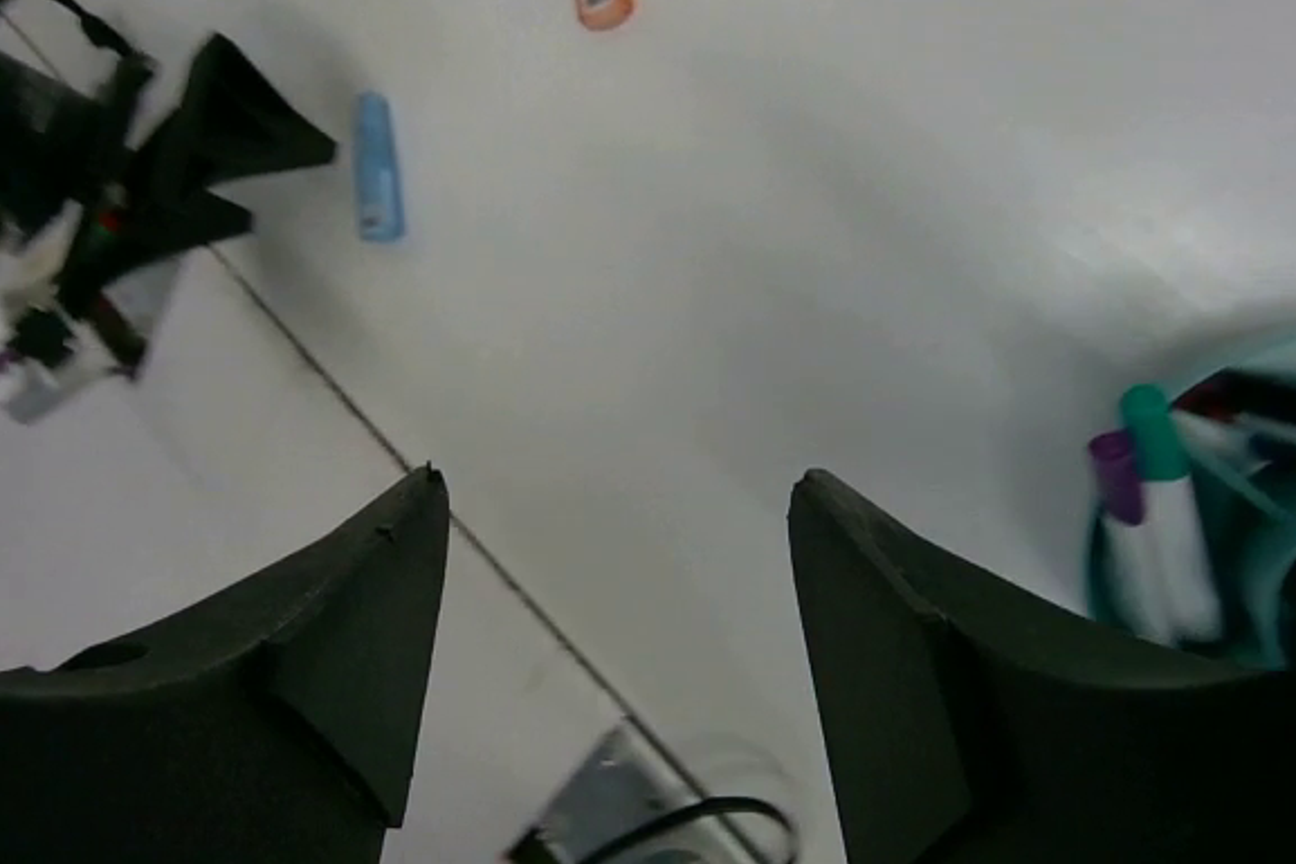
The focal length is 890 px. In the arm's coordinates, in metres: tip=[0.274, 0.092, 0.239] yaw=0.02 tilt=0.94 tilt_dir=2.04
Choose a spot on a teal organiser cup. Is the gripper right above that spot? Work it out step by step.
Teal organiser cup: pixel (1265, 528)
Going straight down, the gripper lands at: (931, 387)
Offset right in the picture ≈ 0.107 m
Offset up in the picture ≈ -0.029 m
Picture right, in the arm's axes = (cos(yaw), sin(yaw)) = (cos(0.02), sin(0.02)) = (1.000, 0.020)
Picture up, in the arm's axes = (-sin(yaw), cos(yaw)) = (-0.020, 1.000)
Move = offset right × picture right + offset up × picture up = 0.107 × (1.000, 0.020) + (-0.029) × (-0.020, 1.000) = (0.108, -0.027) m
Target = tip + move = (0.274, 0.092) + (0.108, -0.027) = (0.382, 0.065) m
Length of the move = √(0.108² + (-0.027)²) = 0.111 m
Lined up (within 0.02 m)? 0.111 ≥ 0.02, so no
